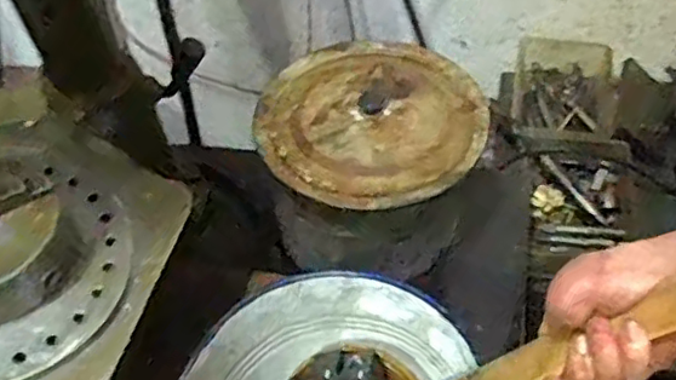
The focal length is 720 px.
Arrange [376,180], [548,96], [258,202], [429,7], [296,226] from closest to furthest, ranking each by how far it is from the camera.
1. [376,180]
2. [296,226]
3. [258,202]
4. [548,96]
5. [429,7]

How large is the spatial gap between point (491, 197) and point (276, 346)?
0.59 metres

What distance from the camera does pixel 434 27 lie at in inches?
59.63

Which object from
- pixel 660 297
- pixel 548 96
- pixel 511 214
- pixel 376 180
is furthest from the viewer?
pixel 548 96

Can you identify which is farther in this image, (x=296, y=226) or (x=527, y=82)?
(x=527, y=82)

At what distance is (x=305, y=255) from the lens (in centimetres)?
86.6

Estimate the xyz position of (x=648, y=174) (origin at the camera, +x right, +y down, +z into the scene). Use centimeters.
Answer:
(53.0, -2.6, 120.6)

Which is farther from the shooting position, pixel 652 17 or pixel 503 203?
pixel 652 17

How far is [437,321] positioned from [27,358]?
317 millimetres

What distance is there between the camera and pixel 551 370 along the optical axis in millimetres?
453

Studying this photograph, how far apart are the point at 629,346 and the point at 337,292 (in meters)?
0.28

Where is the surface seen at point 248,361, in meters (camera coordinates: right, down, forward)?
(-0.079, 0.153, 0.653)

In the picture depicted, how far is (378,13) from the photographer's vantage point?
148.7 cm

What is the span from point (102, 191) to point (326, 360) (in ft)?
0.80

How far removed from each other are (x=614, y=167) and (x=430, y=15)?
0.52 metres

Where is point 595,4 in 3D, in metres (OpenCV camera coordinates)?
(0.520, -0.376, 1.429)

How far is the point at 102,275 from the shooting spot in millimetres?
592

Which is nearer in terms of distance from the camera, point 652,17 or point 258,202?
point 258,202

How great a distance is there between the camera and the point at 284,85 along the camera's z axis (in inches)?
34.15

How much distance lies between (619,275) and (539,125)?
91.5cm

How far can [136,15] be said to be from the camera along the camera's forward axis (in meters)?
1.30

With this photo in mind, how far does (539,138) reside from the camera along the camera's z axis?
1.24 meters

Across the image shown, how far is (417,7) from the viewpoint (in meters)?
1.49
